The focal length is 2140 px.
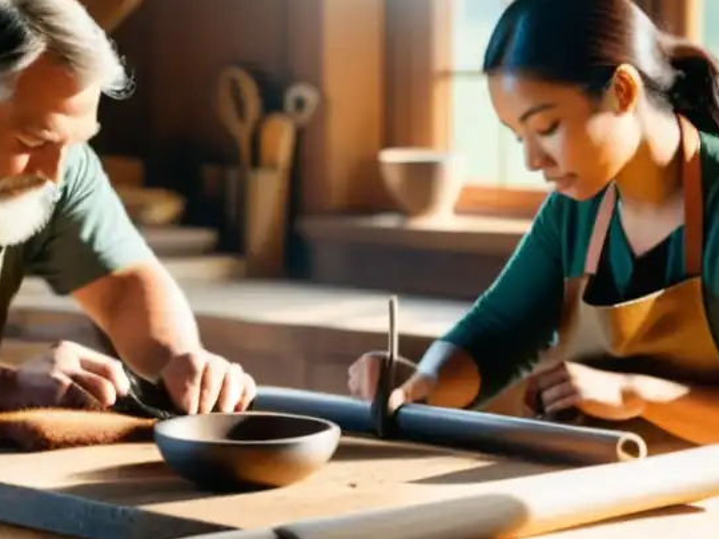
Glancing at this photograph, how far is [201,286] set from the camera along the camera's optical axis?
5.24 m

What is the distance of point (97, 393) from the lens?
9.72 ft

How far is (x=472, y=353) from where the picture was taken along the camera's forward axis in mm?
3326

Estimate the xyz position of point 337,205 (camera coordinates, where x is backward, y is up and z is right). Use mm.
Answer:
(-5404, 162, -56)

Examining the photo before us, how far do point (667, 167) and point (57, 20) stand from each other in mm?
924

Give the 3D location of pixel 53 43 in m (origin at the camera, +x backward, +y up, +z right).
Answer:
(-3.15, 0.33, -0.45)

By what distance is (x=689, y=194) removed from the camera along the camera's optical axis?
3092 millimetres

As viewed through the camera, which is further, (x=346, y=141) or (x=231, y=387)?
(x=346, y=141)

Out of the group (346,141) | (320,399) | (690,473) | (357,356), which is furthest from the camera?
(346,141)

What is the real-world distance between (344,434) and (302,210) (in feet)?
8.36

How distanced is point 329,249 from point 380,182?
22cm

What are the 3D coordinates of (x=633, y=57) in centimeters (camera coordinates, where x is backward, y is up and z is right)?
(-304, 30, 39)

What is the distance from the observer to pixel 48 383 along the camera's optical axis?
296 cm

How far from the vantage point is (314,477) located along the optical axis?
103 inches

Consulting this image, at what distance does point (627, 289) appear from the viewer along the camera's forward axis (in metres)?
3.22

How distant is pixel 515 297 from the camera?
3362mm

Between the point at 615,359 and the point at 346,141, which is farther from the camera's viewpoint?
the point at 346,141

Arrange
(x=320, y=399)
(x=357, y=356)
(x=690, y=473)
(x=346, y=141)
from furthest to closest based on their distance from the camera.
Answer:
(x=346, y=141) > (x=357, y=356) > (x=320, y=399) > (x=690, y=473)

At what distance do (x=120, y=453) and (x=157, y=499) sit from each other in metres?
0.30

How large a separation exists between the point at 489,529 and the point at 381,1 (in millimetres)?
3268

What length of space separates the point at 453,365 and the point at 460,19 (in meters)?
2.22

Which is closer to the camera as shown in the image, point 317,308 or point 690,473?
point 690,473

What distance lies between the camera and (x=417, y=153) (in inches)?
205
